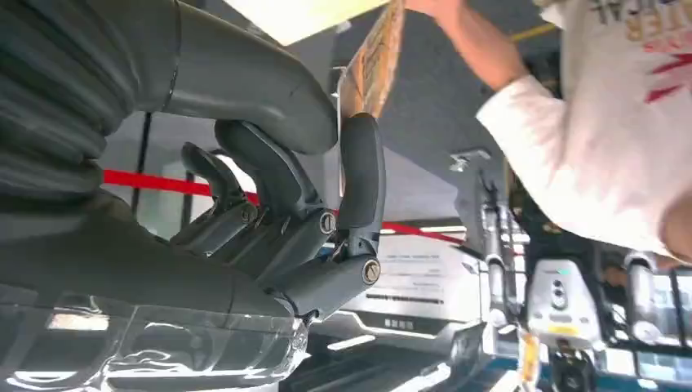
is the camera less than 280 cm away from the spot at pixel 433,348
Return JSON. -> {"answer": false}
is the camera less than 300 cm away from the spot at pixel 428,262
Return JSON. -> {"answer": false}
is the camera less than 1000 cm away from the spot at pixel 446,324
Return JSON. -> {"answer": true}
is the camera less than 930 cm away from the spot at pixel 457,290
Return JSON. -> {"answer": true}
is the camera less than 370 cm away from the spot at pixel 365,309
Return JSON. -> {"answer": false}
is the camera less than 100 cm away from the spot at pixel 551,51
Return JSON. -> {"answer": false}
